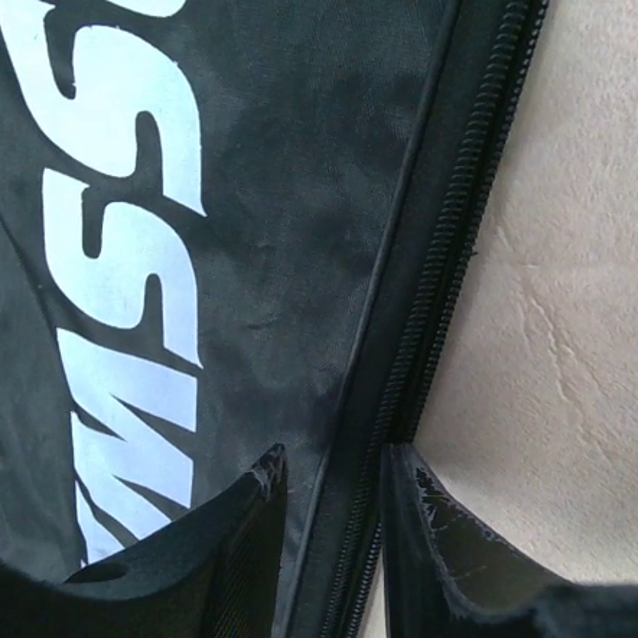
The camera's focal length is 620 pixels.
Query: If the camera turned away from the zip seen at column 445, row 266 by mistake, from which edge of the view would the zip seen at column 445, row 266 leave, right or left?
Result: right
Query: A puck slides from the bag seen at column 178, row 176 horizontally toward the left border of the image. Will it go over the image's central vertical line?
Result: no
